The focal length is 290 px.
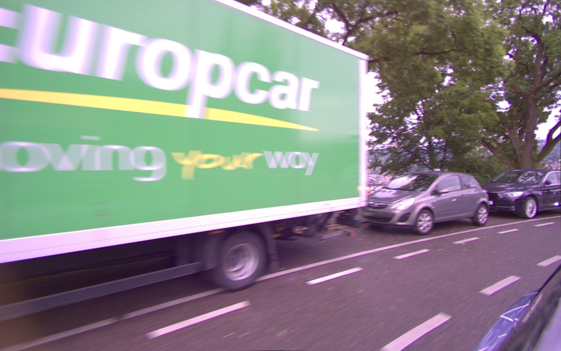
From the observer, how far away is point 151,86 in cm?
277

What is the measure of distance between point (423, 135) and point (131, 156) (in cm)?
1471

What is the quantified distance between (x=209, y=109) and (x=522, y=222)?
9.56 metres

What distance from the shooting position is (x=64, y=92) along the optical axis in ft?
7.71

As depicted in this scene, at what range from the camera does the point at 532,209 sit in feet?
30.5

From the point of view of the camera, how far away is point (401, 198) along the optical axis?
693cm

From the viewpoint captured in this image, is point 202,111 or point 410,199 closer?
point 202,111

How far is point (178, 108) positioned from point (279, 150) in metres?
1.36

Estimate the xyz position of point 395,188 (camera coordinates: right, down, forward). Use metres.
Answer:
(3.10, 0.40, 7.57)

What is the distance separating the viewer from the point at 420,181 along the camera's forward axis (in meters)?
8.93

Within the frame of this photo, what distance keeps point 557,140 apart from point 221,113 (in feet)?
75.7

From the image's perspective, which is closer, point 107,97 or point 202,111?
point 107,97

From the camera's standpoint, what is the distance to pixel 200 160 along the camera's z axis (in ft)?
10.2

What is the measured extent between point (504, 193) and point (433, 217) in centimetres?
443

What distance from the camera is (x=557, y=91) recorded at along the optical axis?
1872cm

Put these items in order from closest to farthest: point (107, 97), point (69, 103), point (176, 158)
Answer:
point (69, 103), point (107, 97), point (176, 158)

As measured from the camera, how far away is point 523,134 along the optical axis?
1852 cm

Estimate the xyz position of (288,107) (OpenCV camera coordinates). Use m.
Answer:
(0.15, -0.84, 3.88)

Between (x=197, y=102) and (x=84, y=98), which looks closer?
(x=84, y=98)

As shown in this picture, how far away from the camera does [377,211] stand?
7.11 metres

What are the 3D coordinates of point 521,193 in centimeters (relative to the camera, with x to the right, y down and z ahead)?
(781, 66, 924)

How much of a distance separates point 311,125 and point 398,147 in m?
14.5

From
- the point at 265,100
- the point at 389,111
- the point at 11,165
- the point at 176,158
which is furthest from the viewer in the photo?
the point at 389,111
